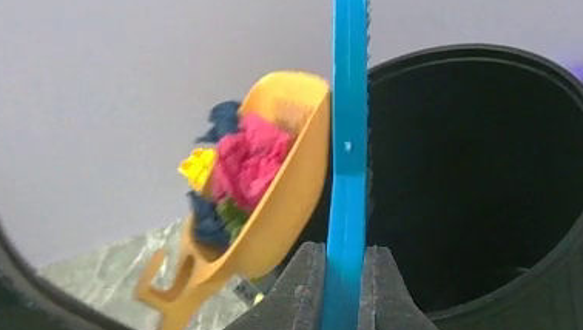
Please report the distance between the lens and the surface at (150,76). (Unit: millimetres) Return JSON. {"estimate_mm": 785}
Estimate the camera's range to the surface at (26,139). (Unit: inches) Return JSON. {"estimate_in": 33.3}
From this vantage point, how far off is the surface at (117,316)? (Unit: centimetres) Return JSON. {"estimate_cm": 85.9}
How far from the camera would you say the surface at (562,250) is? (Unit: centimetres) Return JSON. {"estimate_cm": 34.3}
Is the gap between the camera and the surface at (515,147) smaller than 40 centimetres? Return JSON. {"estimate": false}
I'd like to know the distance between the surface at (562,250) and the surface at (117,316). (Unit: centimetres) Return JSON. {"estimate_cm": 64.4}
